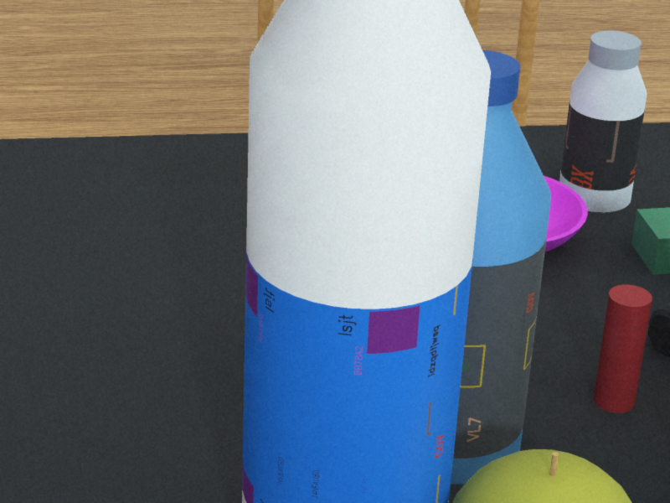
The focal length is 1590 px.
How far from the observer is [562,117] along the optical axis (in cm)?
293.4

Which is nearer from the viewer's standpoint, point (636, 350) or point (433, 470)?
point (433, 470)

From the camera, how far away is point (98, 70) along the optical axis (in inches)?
119.29

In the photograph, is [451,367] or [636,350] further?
[636,350]

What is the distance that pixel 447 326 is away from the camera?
604 millimetres

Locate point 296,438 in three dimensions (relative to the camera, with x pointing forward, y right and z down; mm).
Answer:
(617, -15, 72)

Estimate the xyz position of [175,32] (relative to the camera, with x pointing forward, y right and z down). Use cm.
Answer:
(321.3, -32.2, -44.2)

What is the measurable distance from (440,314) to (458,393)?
0.055m

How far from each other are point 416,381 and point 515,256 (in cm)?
10.7

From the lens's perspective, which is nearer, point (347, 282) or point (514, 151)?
point (347, 282)

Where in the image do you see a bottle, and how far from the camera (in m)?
(605, 123), 0.957 m

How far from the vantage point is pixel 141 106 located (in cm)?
290.1

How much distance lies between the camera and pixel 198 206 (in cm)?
97.1

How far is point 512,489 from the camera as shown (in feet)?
2.052

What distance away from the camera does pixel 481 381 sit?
0.717 m

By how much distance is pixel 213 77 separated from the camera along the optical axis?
9.927 ft

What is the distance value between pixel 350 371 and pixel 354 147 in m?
0.093

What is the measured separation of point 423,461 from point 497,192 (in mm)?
123
